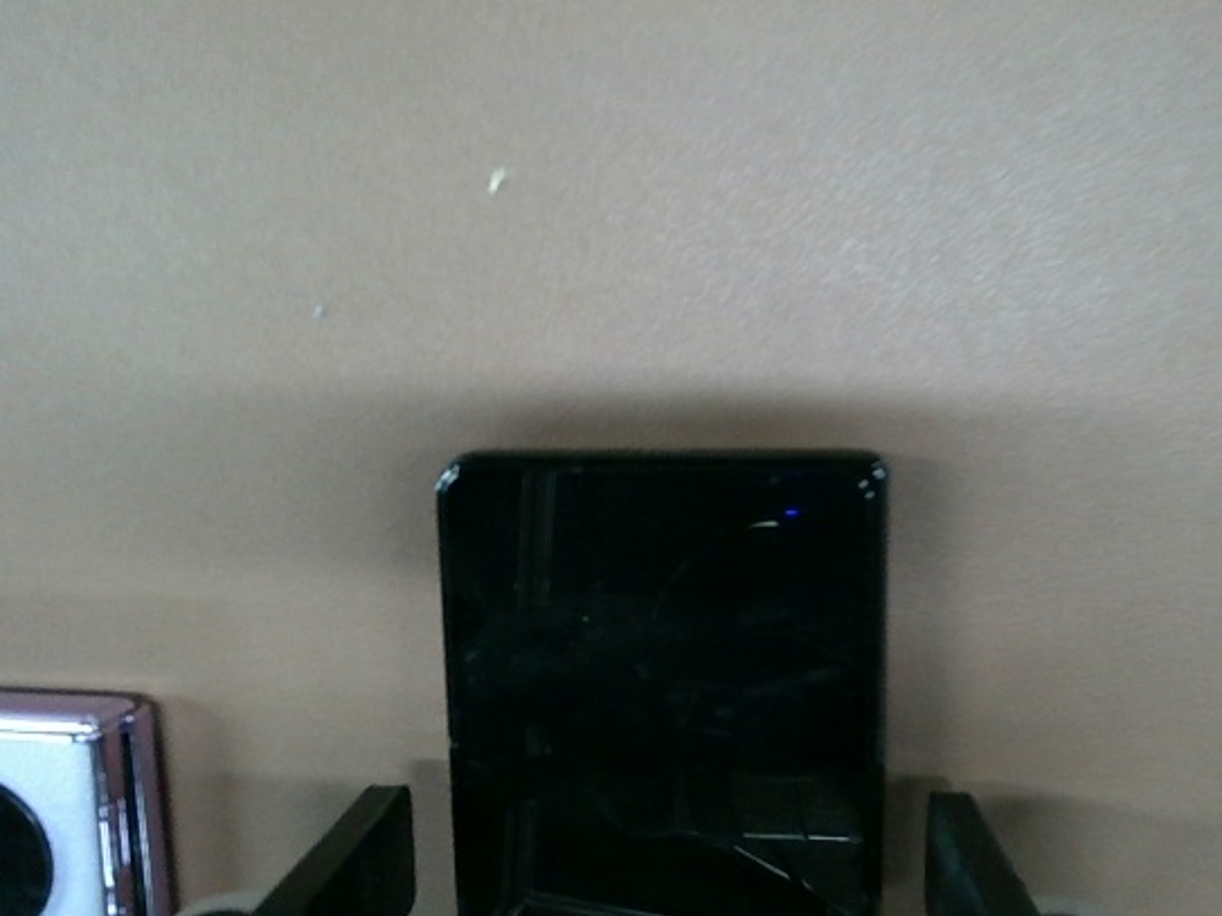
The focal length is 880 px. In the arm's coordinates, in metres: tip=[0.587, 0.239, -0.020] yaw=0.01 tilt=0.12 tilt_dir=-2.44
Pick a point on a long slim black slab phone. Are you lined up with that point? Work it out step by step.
Long slim black slab phone: pixel (667, 694)
Spot straight below the gripper: (672, 809)
Error right in the image ≈ 0.004 m
Error up in the image ≈ 0.035 m
Image right, in the arm's axes = (cos(yaw), sin(yaw)) = (cos(0.01), sin(0.01)) = (1.000, 0.010)
Image up, in the arm's axes = (-sin(yaw), cos(yaw)) = (-0.010, 1.000)
Move = error right × image right + error up × image up = 0.004 × (1.000, 0.010) + 0.035 × (-0.010, 1.000) = (0.004, 0.035) m
New position = tip + move = (0.587, 0.239) + (0.004, 0.035) = (0.591, 0.274) m
Distance to move = √(0.004² + 0.035²) = 0.035 m
Lined up (within 0.02 m)? 0.035 ≥ 0.02, so no
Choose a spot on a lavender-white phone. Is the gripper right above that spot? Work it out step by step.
Lavender-white phone: pixel (57, 831)
Spot straight below the gripper: (672, 809)
Error right in the image ≈ -0.101 m
Error up in the image ≈ 0.007 m, after correcting for the viewing angle (in raw pixels, the point is below the landing spot)
Image right, in the arm's axes = (cos(yaw), sin(yaw)) = (cos(0.01), sin(0.01)) = (1.000, 0.010)
Image up, in the arm's axes = (-sin(yaw), cos(yaw)) = (-0.010, 1.000)
Move = error right × image right + error up × image up = -0.101 × (1.000, 0.010) + 0.007 × (-0.010, 1.000) = (-0.101, 0.006) m
New position = tip + move = (0.587, 0.239) + (-0.101, 0.006) = (0.486, 0.245) m
Distance to move = √((-0.101)² + 0.006²) = 0.101 m
Lined up (within 0.02 m)? 0.101 ≥ 0.02, so no
